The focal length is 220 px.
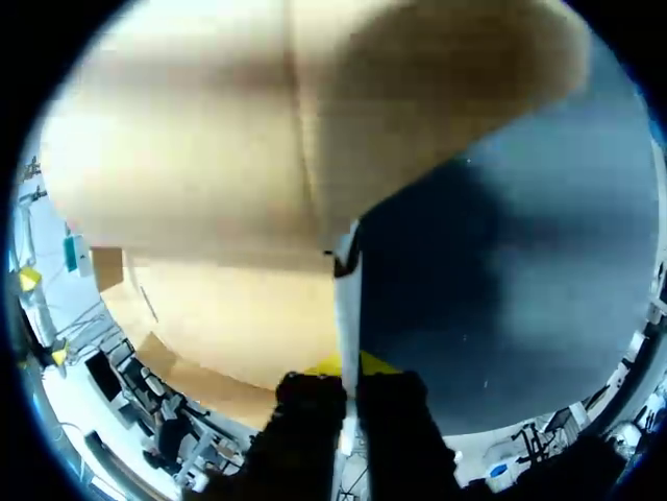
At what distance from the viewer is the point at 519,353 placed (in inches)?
5.22

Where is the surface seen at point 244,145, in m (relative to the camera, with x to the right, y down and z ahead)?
(-0.063, -0.073, 0.105)

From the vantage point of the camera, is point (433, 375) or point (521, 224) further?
point (433, 375)

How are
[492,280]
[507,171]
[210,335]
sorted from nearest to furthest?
1. [507,171]
2. [492,280]
3. [210,335]

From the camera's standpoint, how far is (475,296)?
0.418ft

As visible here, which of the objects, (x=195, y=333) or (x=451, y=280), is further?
(x=195, y=333)

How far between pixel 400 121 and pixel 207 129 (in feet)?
0.403

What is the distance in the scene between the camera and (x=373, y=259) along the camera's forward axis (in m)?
0.133

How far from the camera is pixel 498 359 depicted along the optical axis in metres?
0.137

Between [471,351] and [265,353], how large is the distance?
0.500 ft

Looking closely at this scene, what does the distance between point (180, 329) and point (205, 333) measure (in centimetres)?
4.0

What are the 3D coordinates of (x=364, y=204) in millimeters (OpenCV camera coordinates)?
(9, -35, 117)

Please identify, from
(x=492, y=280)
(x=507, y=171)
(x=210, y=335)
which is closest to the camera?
(x=507, y=171)

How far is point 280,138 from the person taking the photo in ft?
0.340

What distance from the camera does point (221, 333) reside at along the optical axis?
0.462ft

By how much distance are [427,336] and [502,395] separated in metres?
0.123

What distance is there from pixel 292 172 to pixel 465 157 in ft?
0.329

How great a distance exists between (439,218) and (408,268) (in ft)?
0.118

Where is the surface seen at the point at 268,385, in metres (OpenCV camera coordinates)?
(-0.067, 0.099, 0.156)

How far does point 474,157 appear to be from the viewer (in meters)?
0.103

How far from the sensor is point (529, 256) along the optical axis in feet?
0.366

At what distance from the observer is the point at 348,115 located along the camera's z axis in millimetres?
95

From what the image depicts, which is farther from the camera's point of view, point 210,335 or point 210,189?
point 210,335
